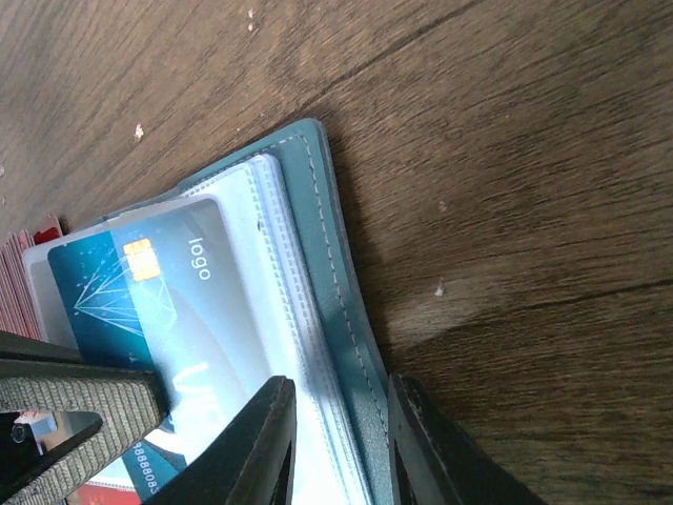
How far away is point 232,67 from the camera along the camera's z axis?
0.371 ft

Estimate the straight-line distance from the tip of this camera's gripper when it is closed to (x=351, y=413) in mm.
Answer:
7

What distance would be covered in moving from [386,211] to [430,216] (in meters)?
0.010

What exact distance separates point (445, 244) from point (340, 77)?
4.5 cm

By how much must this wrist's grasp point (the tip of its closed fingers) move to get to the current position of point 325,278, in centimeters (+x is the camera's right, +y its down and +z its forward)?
(-0.4, -2.8, 0.1)

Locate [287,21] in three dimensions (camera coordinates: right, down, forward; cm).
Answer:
(-1.2, -5.7, 10.0)

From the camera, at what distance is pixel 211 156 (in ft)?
0.405

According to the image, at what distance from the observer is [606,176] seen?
0.068 metres

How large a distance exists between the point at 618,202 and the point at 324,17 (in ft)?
0.239

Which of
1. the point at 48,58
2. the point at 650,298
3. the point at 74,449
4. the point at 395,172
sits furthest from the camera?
the point at 48,58

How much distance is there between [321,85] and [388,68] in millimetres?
18

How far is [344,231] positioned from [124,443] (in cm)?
8.7

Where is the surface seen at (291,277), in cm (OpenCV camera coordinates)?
(-1.0, 0.6, 9.7)

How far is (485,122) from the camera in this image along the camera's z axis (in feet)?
0.255

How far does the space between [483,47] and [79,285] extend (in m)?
0.127

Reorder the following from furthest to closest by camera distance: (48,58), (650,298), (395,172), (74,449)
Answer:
(48,58) → (74,449) → (395,172) → (650,298)

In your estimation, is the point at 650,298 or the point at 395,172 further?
the point at 395,172

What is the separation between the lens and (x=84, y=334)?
12.6 cm

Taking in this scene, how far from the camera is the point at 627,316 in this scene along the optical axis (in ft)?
0.227

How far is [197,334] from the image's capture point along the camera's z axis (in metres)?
0.114

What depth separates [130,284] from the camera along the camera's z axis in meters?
0.119

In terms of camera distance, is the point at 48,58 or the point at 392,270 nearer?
the point at 392,270

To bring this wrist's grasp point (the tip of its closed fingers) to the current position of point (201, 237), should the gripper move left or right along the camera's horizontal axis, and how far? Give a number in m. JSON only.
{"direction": "left", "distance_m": 0.037}

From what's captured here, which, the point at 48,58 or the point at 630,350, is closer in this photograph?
the point at 630,350

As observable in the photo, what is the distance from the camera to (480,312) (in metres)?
0.084

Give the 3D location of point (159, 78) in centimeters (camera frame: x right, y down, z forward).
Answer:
(-5.7, -5.7, 13.3)

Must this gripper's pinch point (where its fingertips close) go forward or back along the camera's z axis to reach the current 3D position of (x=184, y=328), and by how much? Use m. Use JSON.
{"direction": "forward", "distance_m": 0.020}
